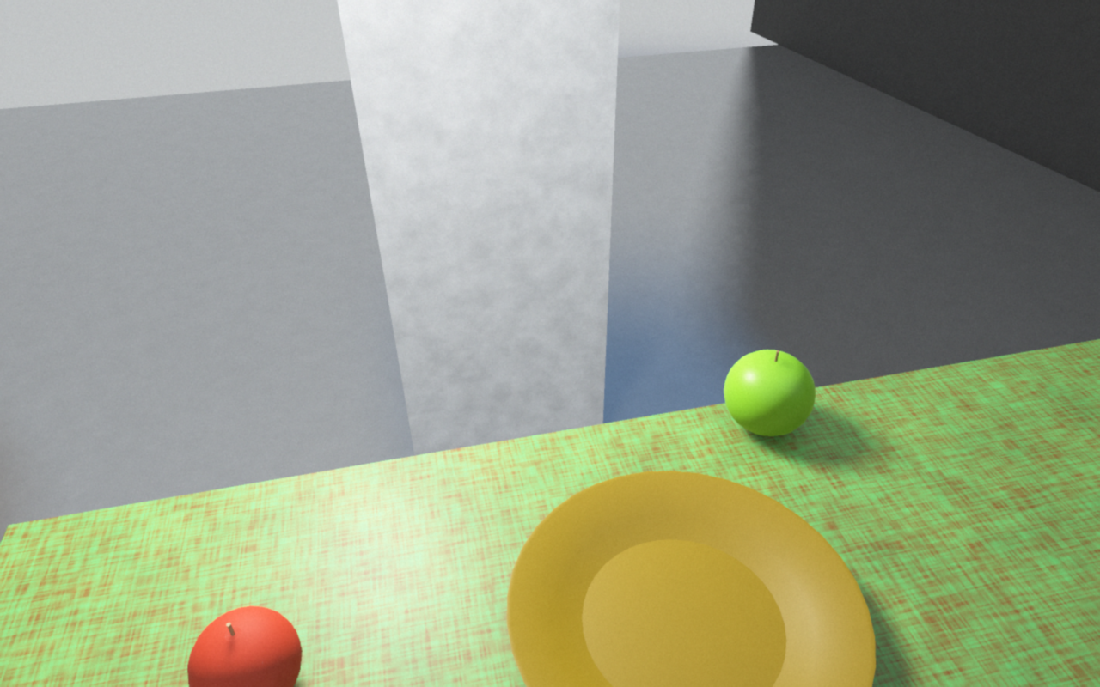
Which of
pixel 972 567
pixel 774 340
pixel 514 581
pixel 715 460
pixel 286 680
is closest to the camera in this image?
pixel 286 680

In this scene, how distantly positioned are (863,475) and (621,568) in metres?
0.226

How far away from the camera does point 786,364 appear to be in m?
0.627

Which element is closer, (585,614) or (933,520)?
(585,614)

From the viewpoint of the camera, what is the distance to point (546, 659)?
47.5cm

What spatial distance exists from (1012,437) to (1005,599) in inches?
7.12

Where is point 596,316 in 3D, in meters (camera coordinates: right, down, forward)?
(0.109, -0.063, 1.755)

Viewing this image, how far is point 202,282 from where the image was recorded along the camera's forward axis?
2635mm

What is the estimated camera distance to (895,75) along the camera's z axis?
400.9 cm

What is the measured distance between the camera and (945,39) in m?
3.663

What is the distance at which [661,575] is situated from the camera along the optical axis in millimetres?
539

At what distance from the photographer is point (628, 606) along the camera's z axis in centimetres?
51.9

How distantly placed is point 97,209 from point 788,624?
3372 millimetres

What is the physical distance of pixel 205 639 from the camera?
445 millimetres

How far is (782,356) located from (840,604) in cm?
21.1

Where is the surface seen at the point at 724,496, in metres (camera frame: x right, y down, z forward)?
(0.134, 0.117, 0.576)

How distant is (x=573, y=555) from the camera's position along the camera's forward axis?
0.546 meters

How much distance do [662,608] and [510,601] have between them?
10.5 cm

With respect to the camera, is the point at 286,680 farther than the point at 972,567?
No

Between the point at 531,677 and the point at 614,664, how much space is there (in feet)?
0.194

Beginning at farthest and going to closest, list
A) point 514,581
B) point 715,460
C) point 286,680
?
point 715,460 > point 514,581 > point 286,680

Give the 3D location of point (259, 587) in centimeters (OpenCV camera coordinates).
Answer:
(-20.8, 17.5, 54.0)
